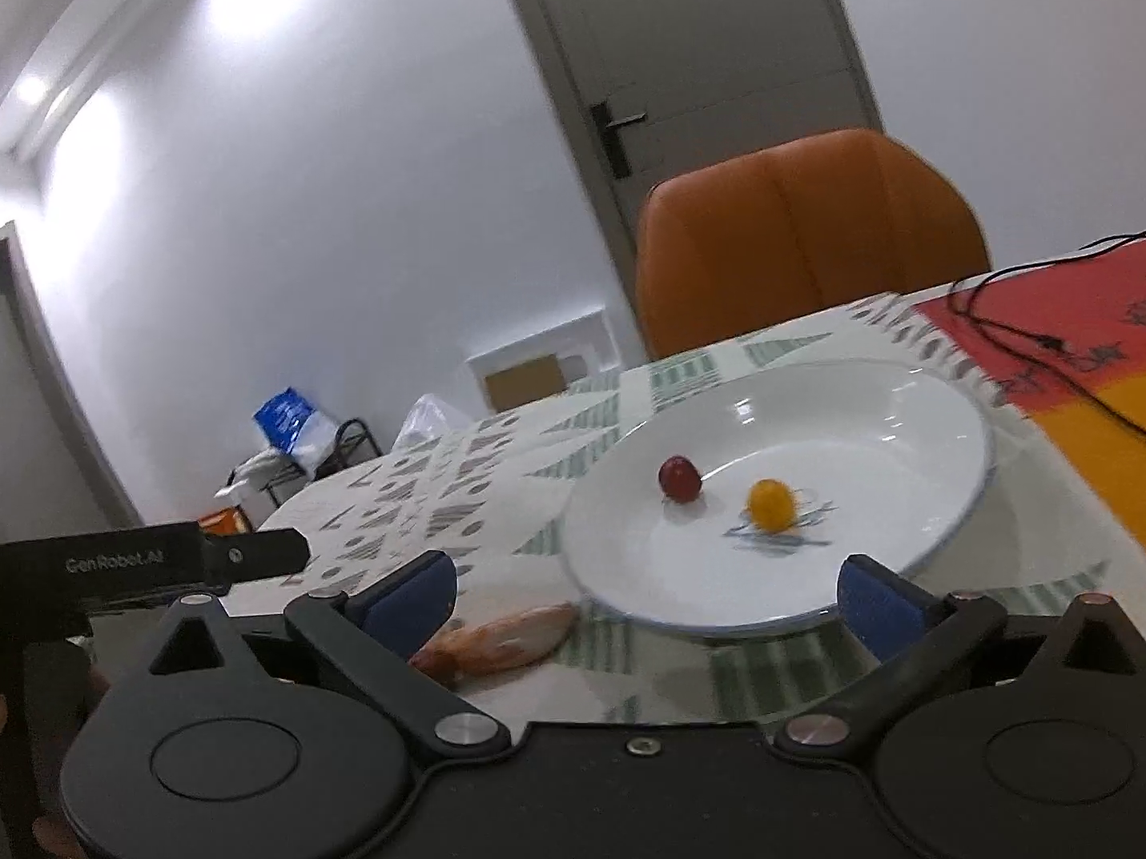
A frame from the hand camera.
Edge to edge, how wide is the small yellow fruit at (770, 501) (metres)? 0.023 meters.
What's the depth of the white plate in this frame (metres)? 0.291 meters.
